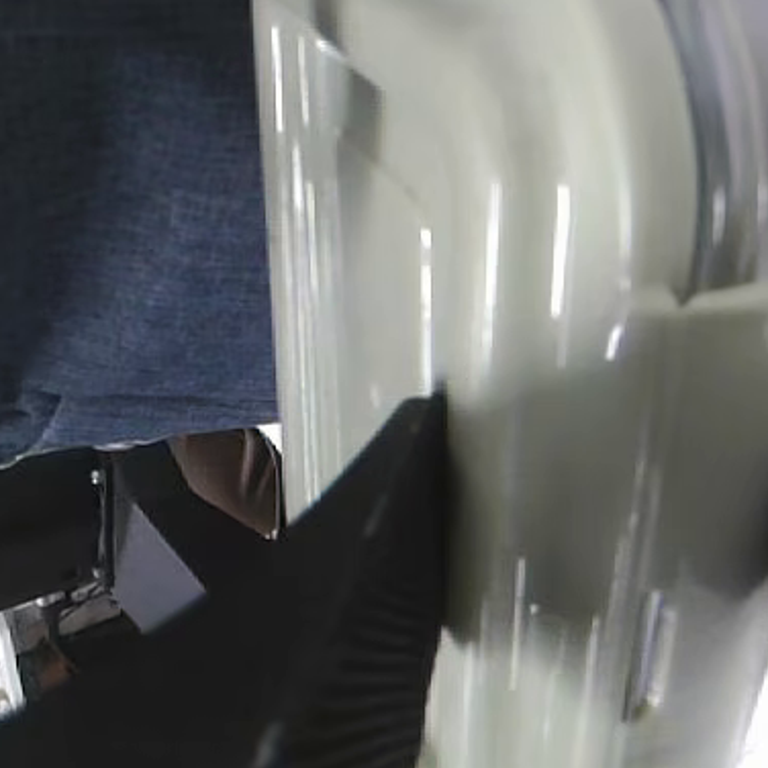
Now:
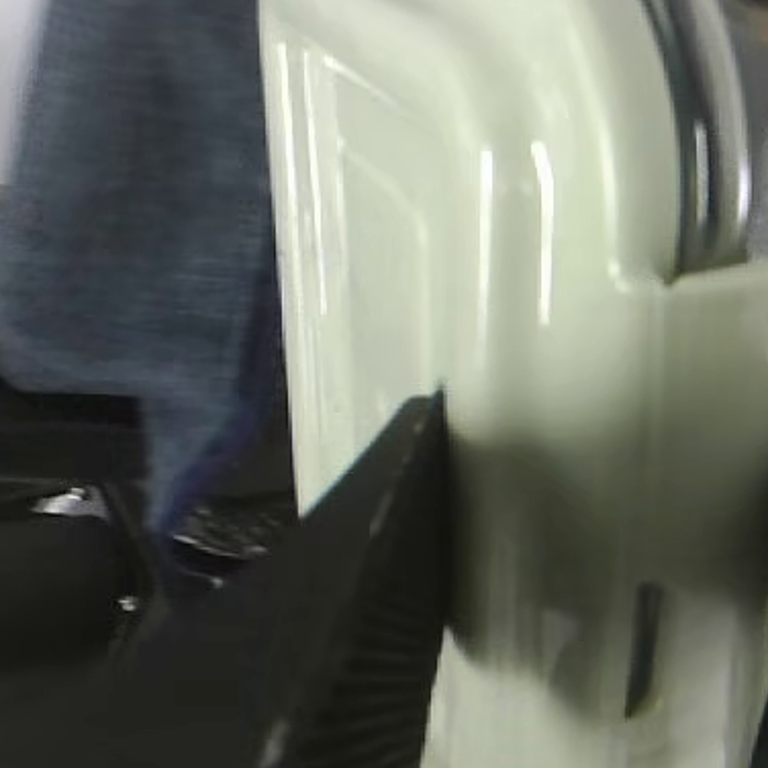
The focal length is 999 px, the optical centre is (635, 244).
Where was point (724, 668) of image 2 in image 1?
moved
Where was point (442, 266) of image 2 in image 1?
moved
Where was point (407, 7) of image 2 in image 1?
moved
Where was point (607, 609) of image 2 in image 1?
moved
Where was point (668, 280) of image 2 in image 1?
moved
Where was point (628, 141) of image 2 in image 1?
moved
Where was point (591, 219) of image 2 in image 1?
moved
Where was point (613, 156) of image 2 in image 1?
moved
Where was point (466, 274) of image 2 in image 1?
moved
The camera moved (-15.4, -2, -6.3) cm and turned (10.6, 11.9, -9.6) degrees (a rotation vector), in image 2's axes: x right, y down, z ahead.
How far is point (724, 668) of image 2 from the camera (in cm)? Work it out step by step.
Match in image 1: it moved, so can't triangulate
Depth: about 10.6 cm
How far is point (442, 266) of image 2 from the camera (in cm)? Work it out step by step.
Match in image 1: it moved, so can't triangulate
Depth: about 10.0 cm
